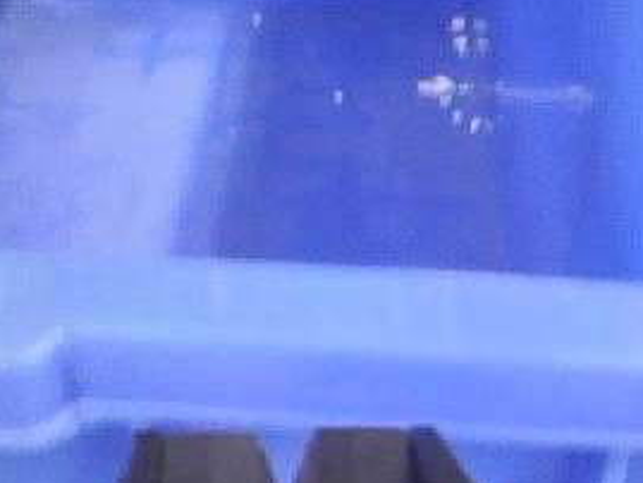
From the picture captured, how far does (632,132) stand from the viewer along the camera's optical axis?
0.275 metres

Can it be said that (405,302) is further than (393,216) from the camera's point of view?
No

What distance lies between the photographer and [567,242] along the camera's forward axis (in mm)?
357

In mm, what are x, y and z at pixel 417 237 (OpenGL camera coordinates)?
(37, 1, -457)

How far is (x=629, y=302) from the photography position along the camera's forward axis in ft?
0.520

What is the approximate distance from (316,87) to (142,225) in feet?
0.422

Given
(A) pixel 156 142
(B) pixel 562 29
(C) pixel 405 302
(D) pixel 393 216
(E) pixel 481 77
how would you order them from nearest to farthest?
(C) pixel 405 302 → (B) pixel 562 29 → (D) pixel 393 216 → (A) pixel 156 142 → (E) pixel 481 77

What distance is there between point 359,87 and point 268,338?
0.404m

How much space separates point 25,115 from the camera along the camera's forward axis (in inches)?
20.49

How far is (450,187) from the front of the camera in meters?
0.484

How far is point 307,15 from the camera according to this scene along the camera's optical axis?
1.978 ft

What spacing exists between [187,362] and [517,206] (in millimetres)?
304

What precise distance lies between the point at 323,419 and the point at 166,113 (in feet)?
1.253

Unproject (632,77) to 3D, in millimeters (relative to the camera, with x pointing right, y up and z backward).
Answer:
(71, 38, -275)

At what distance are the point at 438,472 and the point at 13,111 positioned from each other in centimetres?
45.3

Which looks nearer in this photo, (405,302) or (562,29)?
(405,302)

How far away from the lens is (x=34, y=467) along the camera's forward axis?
0.593 ft

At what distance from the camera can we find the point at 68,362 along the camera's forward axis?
0.154 meters

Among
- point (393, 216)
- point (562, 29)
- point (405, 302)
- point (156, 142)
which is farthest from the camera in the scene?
point (156, 142)

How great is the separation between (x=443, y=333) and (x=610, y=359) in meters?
0.021

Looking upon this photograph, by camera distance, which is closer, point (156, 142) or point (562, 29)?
point (562, 29)

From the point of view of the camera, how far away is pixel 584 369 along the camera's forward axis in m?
0.151

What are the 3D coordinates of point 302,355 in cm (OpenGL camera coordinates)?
(-0.2, -1.5, -15.3)
